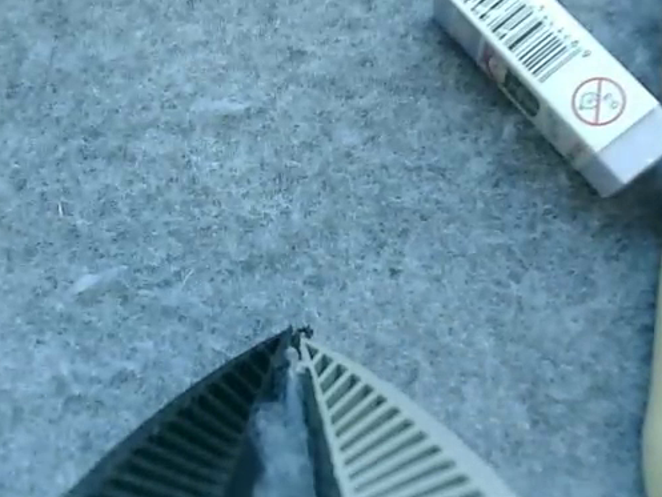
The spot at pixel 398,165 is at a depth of 13.8cm.
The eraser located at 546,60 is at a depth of 12.3cm.
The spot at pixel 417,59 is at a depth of 14.0cm.
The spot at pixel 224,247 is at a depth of 14.1cm.
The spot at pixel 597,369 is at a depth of 12.7cm.
